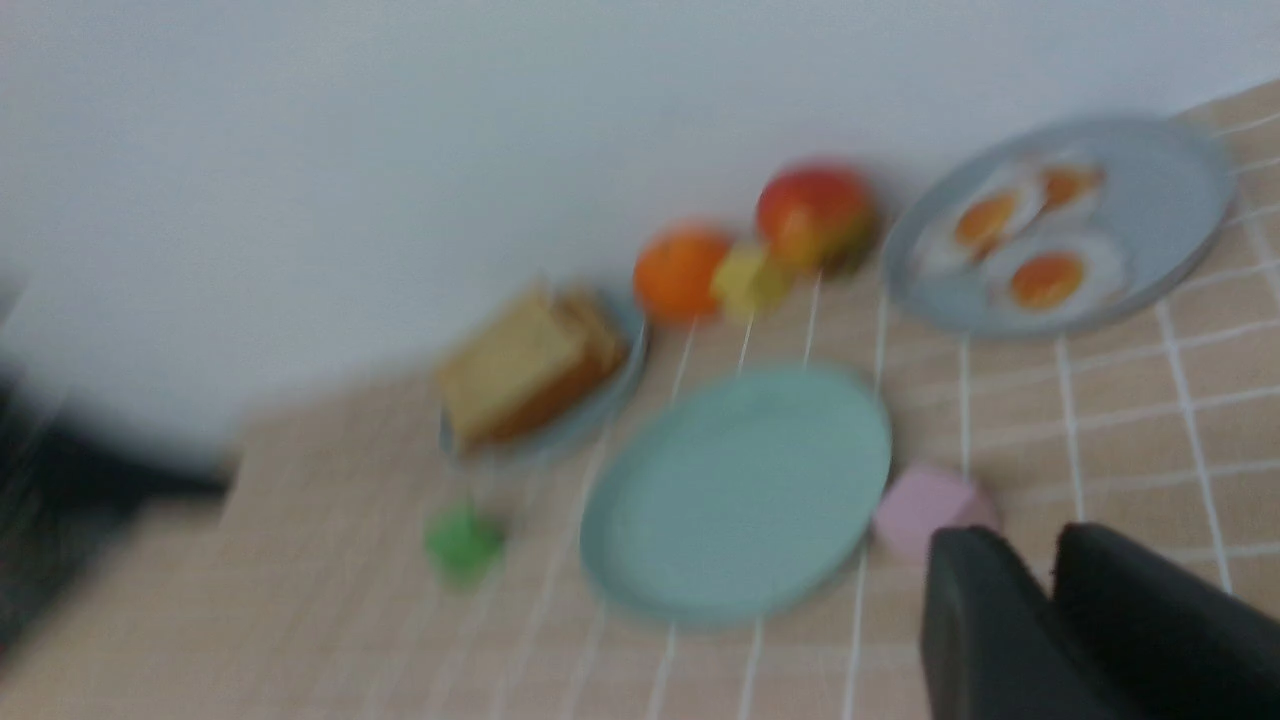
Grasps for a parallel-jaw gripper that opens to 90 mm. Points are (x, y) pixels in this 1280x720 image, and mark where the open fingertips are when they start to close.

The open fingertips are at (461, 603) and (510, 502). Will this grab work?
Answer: No

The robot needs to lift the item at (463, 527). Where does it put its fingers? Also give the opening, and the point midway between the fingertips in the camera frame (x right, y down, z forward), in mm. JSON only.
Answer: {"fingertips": [[444, 591], [491, 493]], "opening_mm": 73, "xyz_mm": [-120, 104, 573]}

